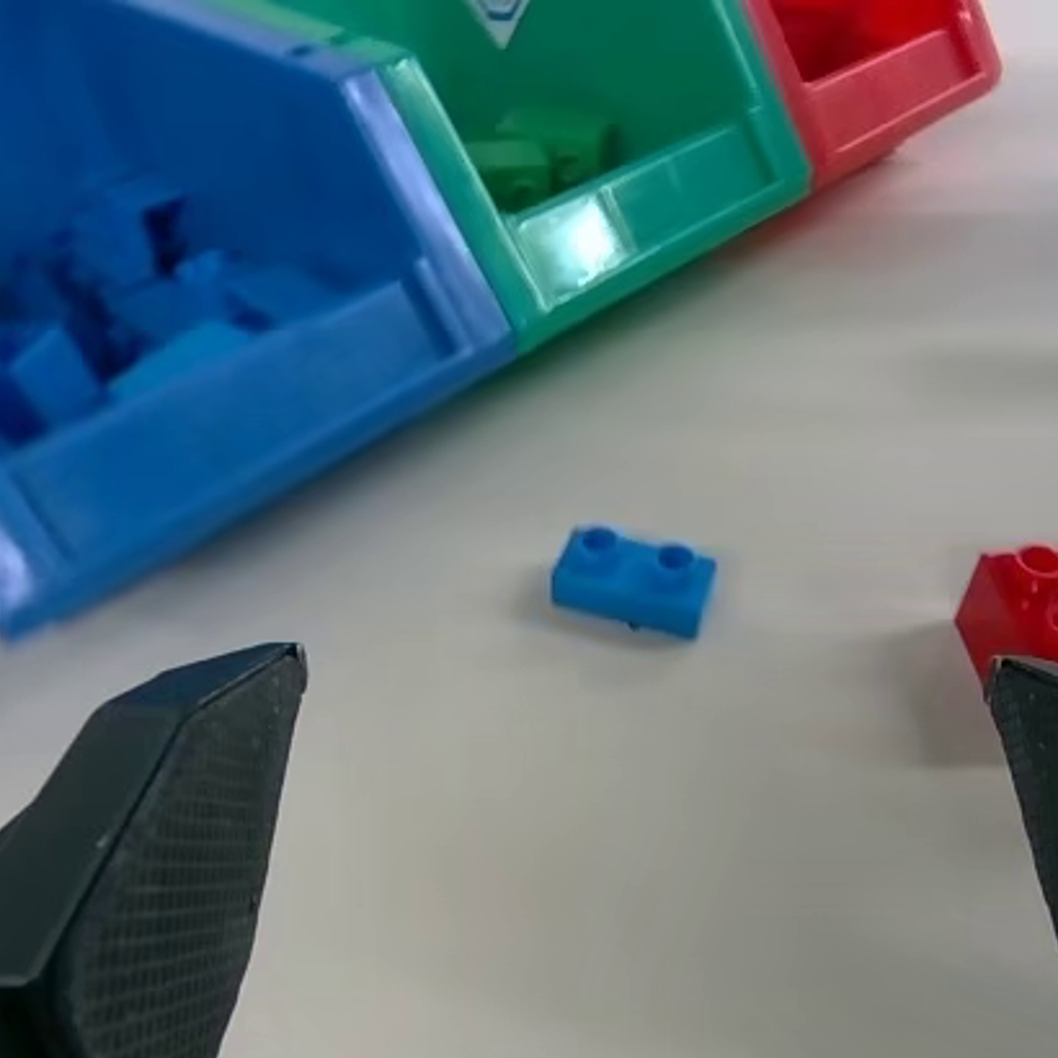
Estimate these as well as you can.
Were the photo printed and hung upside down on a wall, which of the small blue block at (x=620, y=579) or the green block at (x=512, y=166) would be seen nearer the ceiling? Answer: the small blue block
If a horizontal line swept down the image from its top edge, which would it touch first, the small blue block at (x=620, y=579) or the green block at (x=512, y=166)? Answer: the green block
